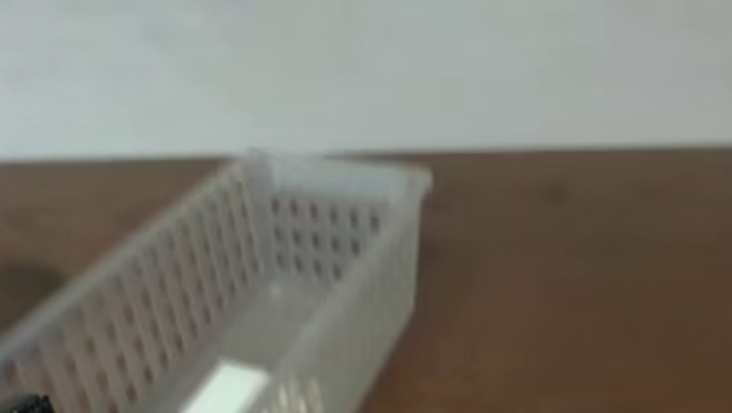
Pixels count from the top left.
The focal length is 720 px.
Between the spot at pixel (422, 41) and the spot at pixel (464, 296), the object deeper in the scene is the spot at pixel (422, 41).
The spot at pixel (256, 285) is at a depth of 46.7cm.
The distance of the spot at pixel (7, 287) from the spot at pixel (260, 54) is about 26.0cm.
The camera is separated from the spot at pixel (7, 287) by 49.4cm.
The z-distance from the camera to the spot at pixel (260, 54) is 59.9cm.
The estimated depth of the spot at pixel (360, 320) from the camera is 34.2cm.
